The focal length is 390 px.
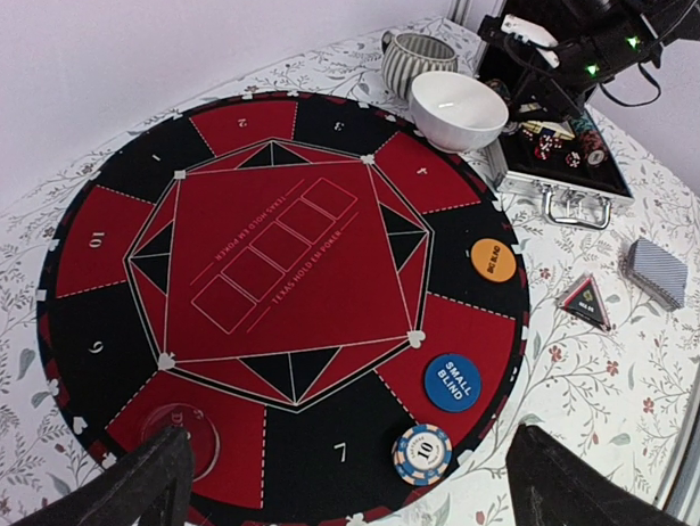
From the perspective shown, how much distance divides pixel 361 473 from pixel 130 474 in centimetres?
22.3

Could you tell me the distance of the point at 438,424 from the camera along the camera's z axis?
0.278 meters

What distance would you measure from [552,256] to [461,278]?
0.398ft

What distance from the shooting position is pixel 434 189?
406mm

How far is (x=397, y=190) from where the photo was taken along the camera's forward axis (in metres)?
0.399

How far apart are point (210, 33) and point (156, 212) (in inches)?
9.51

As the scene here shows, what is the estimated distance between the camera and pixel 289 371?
28.8cm

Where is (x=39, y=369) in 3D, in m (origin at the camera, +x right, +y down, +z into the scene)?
(-0.268, 0.094, 0.253)

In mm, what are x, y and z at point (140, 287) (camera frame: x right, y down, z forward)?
(-183, 22, 307)

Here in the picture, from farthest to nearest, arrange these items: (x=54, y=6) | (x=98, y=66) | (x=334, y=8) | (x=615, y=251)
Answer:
(x=334, y=8), (x=615, y=251), (x=98, y=66), (x=54, y=6)

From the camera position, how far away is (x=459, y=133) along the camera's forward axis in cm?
37.9

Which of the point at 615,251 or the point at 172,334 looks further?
the point at 615,251

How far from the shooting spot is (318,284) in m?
0.331

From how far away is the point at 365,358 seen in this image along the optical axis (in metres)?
0.301

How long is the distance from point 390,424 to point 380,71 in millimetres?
482

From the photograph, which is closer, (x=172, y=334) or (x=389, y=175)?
(x=172, y=334)

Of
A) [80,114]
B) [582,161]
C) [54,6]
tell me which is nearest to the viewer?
[54,6]

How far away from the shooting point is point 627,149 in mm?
533

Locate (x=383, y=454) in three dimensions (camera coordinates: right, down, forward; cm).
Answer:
(2.4, 14.1, 26.2)

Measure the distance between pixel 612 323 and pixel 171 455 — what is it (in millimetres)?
417

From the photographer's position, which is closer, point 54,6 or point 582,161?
point 54,6

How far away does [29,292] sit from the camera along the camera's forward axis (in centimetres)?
28.8

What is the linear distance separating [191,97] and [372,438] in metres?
0.456
